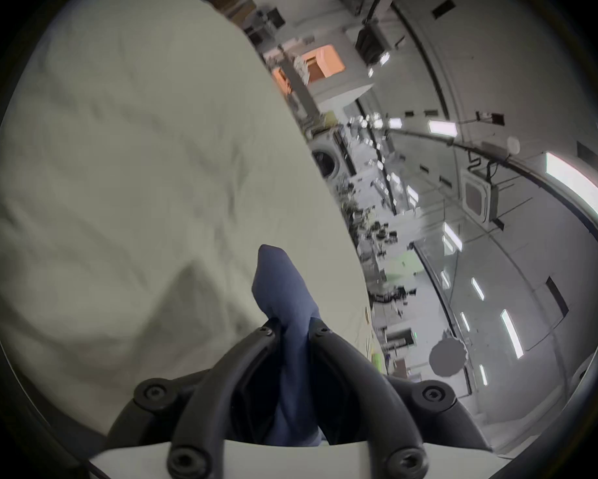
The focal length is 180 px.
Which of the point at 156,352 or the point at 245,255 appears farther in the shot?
the point at 245,255

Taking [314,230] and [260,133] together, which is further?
[314,230]

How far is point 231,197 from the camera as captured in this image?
0.706 feet

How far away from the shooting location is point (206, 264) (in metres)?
0.154

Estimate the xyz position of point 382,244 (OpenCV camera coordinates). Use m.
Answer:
(2.460, 0.145, 5.118)

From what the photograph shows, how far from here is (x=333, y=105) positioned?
20.252ft

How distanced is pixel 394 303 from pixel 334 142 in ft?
13.953

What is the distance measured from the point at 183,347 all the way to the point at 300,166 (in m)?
0.651

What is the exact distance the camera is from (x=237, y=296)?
0.179m

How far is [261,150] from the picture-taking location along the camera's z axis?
1.116 feet

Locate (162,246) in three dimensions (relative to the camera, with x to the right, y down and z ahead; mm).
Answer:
(-105, 5, 117)

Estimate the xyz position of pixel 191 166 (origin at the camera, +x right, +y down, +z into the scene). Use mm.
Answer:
(-111, -75, 161)

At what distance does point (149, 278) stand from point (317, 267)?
0.404 metres

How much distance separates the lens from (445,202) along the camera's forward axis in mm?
6025

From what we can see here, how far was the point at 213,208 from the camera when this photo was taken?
18.1cm

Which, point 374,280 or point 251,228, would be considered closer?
point 251,228

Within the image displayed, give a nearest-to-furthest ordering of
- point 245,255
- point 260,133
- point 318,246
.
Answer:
point 245,255
point 260,133
point 318,246

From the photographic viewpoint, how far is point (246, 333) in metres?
0.170

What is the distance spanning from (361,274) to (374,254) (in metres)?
4.281

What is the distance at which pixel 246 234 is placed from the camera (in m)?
0.224

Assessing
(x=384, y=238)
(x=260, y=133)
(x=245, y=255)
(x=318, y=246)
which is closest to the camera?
(x=245, y=255)

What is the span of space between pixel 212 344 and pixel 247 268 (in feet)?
0.315

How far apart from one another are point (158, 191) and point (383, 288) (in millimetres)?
5765
